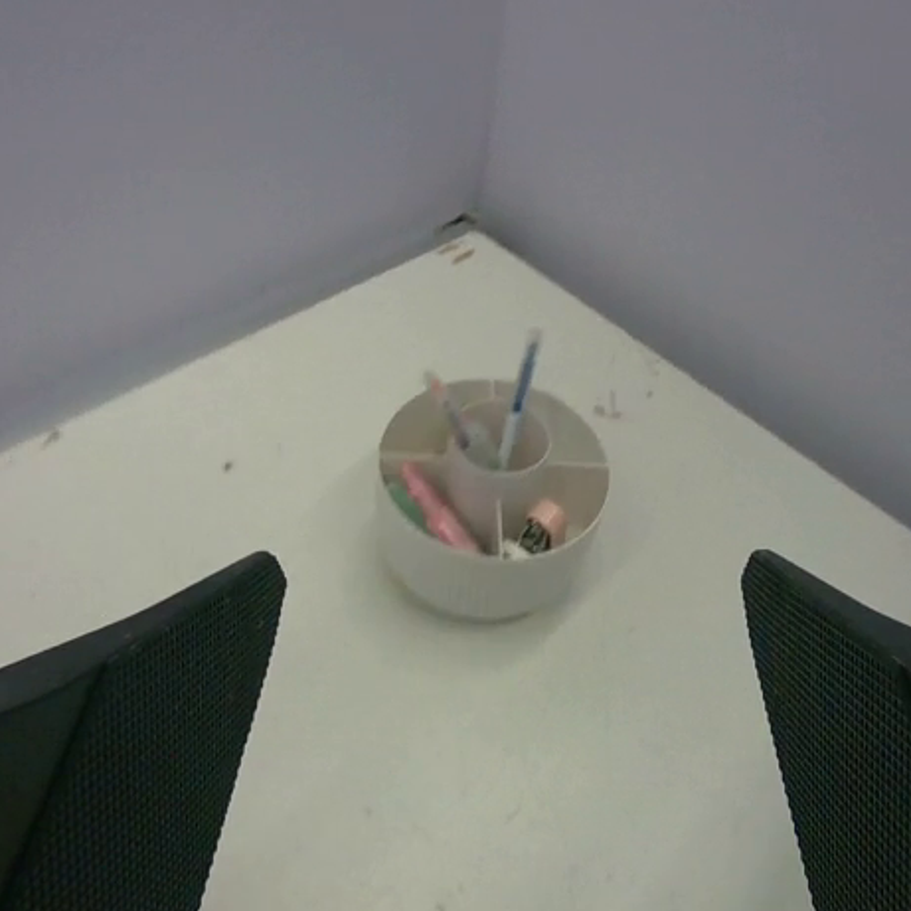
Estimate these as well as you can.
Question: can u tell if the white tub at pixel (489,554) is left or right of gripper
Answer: Left.

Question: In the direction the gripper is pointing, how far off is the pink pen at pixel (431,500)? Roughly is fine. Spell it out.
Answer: Two hundred twenty-one millimetres.

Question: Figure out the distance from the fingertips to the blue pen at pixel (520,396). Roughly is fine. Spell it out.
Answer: Three hundred thirty-seven millimetres.

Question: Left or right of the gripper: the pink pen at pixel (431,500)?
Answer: Left.

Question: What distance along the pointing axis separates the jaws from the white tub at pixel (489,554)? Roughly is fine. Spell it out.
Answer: Two hundred four millimetres.

